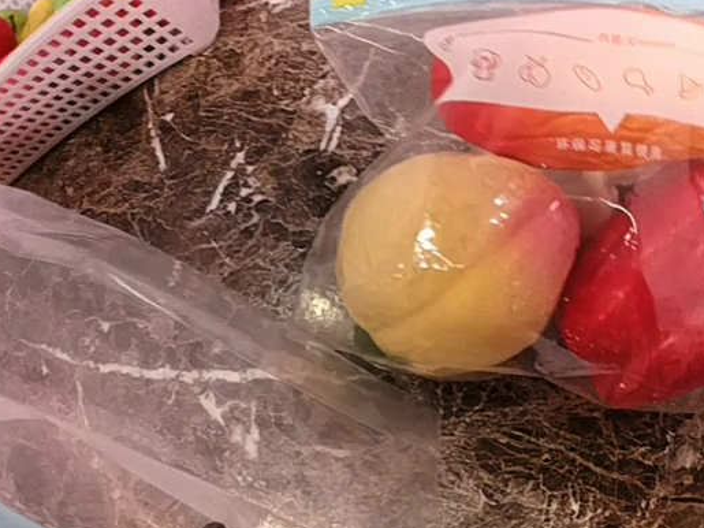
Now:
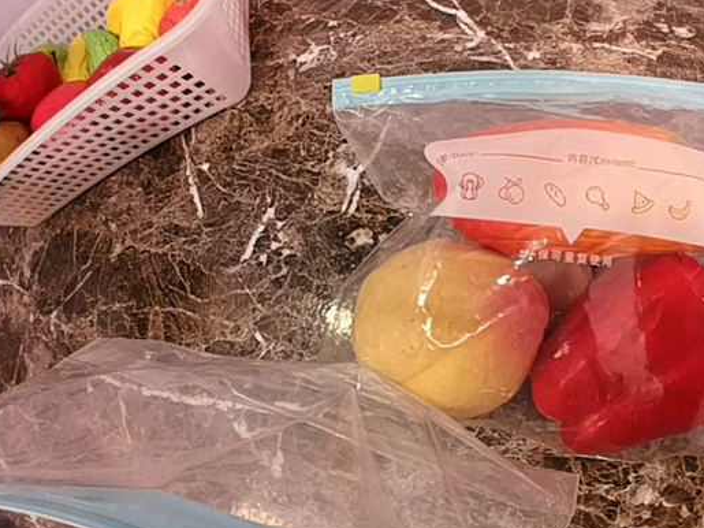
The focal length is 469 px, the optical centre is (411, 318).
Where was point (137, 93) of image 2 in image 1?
[94, 33]
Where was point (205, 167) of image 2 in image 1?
[169, 117]
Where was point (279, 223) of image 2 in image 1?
[249, 168]
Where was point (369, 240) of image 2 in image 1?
[353, 177]
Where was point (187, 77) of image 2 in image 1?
[150, 13]
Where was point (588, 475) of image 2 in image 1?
[621, 437]
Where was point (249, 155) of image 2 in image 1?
[216, 100]
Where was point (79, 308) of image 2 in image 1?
[35, 283]
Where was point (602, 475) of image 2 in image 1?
[637, 436]
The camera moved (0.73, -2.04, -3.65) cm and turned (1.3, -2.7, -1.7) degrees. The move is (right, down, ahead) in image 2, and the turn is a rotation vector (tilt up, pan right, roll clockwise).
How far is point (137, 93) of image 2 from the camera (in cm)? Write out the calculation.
Same point in image 1: (94, 33)
Lens distortion: too large to triangulate
Depth by eye: about 24.1 cm
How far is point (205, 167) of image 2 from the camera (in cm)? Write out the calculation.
Same point in image 1: (169, 117)
Lens distortion: too large to triangulate
Depth by eye: about 30.5 cm
